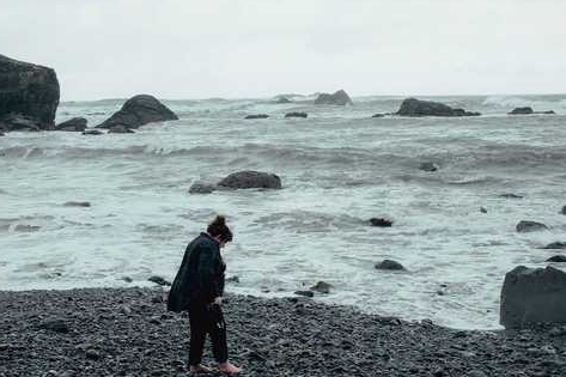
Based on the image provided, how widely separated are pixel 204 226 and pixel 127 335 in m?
7.92

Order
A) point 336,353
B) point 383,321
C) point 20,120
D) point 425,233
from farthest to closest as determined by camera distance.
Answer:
point 20,120
point 425,233
point 383,321
point 336,353

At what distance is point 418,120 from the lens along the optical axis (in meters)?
49.5

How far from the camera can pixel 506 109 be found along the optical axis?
67666 mm

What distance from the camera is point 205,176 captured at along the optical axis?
23432 mm

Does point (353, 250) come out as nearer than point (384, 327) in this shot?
No

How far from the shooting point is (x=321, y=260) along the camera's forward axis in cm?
1215

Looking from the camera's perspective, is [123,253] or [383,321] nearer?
[383,321]

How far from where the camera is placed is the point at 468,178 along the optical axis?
22.7m

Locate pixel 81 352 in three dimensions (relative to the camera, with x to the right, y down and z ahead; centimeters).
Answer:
(-205, 167, 668)

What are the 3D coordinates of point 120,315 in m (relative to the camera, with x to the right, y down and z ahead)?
(-2.02, 1.57, 8.15)

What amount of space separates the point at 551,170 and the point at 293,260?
15.6m

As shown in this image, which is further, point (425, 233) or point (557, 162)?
point (557, 162)

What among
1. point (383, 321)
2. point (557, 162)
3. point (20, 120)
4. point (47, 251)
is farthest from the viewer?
point (20, 120)

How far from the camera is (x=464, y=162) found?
26.1 metres

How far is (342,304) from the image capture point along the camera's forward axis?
30.9 feet

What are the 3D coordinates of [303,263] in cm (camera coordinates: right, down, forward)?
(33, 133, 1190)

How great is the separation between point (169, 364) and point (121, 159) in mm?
22919

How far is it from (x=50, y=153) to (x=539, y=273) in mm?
25663

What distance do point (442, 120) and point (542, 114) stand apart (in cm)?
1008

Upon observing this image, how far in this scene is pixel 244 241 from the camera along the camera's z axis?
13.8 meters

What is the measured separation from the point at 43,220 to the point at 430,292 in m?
9.39

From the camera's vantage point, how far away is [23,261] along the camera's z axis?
11.5 m
